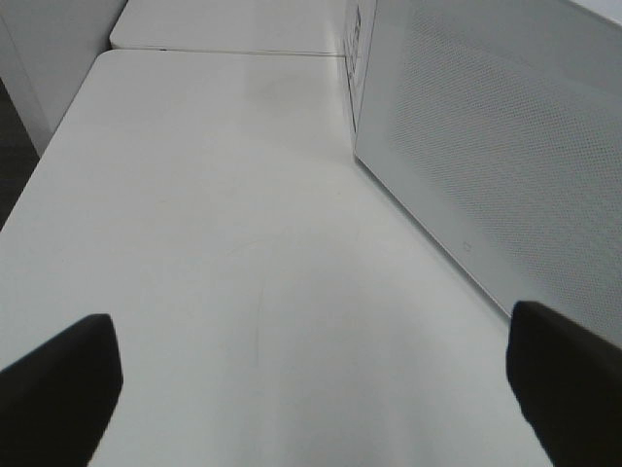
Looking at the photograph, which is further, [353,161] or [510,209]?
[353,161]

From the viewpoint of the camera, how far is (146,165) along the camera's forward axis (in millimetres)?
537

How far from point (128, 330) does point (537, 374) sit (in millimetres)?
360

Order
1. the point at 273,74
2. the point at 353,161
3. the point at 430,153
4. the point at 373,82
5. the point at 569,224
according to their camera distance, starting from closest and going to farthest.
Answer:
the point at 569,224
the point at 430,153
the point at 373,82
the point at 353,161
the point at 273,74

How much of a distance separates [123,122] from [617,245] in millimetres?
525

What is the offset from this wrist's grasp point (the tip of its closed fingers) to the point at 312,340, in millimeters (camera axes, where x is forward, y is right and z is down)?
(279, 3, 74)

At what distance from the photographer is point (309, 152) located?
0.564 m

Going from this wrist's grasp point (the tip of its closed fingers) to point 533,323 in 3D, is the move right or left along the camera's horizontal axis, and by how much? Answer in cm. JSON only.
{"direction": "right", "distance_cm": 5.0}

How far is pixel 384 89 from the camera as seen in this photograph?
18.16 inches

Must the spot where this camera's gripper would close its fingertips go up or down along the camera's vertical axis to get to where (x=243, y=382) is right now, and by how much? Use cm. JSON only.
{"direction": "down", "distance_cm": 10.0}

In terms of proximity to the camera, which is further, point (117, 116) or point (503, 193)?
point (117, 116)

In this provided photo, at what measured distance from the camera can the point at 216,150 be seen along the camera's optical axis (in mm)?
561

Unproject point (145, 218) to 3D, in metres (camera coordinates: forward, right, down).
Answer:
(0.485, -0.165, 0.006)

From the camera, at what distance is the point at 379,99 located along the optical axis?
1.554 ft

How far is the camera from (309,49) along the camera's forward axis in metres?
0.726

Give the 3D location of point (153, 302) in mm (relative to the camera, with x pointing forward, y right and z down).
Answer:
(419, -136, 78)

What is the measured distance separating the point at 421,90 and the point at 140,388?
0.331m

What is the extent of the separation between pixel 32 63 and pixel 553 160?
1.692ft

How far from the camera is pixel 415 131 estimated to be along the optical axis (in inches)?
17.30

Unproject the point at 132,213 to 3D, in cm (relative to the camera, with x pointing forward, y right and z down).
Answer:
(48.8, -17.9, 0.1)

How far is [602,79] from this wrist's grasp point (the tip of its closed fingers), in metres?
0.249

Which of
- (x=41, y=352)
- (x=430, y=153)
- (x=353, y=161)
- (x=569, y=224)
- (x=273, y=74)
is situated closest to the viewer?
(x=41, y=352)

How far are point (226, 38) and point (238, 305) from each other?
18.66 inches

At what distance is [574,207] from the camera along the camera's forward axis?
1.040ft

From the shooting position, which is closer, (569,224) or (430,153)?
(569,224)

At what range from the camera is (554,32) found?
291 mm

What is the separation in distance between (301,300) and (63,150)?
0.334 metres
